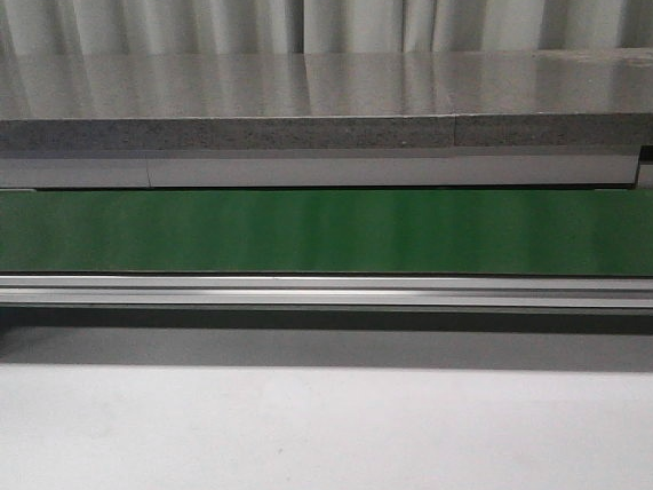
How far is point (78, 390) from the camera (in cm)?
36.0
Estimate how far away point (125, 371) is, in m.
0.379
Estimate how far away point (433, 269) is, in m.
0.357
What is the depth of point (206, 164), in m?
0.690
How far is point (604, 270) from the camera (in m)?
0.352
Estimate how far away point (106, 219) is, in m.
0.444
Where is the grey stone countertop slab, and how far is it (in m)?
(232, 102), 1.313 m
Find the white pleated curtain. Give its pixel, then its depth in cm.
(45, 13), 126.1 cm
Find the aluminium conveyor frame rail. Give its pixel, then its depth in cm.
(16, 291), 37.6 cm
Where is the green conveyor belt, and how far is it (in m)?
(507, 232), 0.404 m
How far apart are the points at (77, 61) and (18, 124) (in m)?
0.789
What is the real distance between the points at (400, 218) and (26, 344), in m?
0.290
